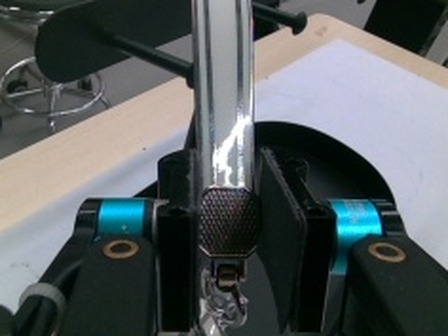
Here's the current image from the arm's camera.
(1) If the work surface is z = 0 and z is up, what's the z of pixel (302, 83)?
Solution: 0.0 centimeters
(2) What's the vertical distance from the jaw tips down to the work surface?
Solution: 16.9 centimeters
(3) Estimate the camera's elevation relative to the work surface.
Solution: 25.0 centimeters
